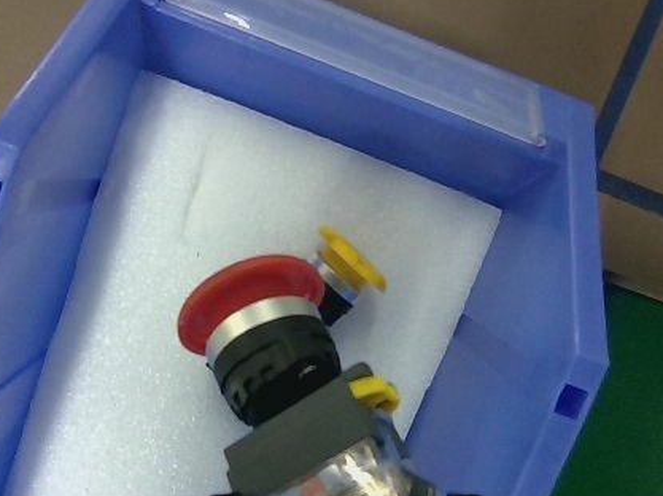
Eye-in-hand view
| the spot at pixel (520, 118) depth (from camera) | 30.1 centimetres |
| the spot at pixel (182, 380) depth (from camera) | 32.9 centimetres |
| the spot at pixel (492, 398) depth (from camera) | 27.8 centimetres |
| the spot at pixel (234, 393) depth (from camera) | 16.6 centimetres |
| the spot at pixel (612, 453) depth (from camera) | 31.2 centimetres |
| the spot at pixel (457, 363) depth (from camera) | 32.4 centimetres |
